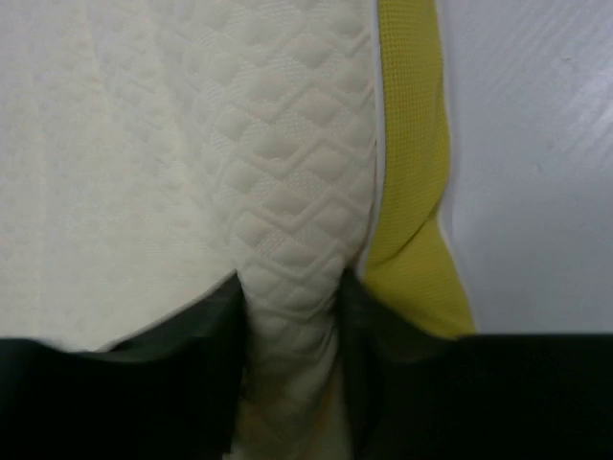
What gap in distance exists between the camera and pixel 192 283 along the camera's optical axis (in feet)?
0.523

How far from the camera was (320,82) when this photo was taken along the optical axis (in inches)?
4.00

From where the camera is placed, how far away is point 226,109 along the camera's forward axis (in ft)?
0.347

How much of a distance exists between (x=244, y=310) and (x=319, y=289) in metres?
0.025

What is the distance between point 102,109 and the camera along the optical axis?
0.585 feet

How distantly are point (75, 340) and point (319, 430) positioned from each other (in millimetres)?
146

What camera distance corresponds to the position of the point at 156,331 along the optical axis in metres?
0.085

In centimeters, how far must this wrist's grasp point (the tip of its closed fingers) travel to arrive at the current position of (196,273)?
4.3

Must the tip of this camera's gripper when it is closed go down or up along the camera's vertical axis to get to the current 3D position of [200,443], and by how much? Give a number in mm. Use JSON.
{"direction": "down", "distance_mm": 28}

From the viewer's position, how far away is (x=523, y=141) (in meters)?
0.140

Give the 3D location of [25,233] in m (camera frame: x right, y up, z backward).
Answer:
(-0.168, 0.001, -0.219)

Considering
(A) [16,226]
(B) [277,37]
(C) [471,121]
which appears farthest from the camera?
(A) [16,226]

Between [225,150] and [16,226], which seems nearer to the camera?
[225,150]

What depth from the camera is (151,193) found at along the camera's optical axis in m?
0.167

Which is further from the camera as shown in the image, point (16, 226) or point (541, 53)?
point (16, 226)

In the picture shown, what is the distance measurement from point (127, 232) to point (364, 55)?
0.441ft

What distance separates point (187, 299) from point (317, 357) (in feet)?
0.225

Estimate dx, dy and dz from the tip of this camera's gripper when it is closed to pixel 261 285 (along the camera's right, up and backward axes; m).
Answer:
(-0.008, 0.002, 0.039)

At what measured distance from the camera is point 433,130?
0.130m

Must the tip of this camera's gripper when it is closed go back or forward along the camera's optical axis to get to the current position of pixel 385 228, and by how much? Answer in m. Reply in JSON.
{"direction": "back", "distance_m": 0.026}

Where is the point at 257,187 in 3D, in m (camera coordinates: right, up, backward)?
(-0.015, 0.013, -0.105)

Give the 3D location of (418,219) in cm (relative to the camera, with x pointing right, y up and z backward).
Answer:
(3.9, 0.5, -13.3)

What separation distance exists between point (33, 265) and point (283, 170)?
0.636 feet

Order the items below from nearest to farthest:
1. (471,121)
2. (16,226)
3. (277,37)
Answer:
(277,37)
(471,121)
(16,226)

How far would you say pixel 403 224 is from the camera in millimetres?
128

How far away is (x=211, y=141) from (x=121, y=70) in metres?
0.088
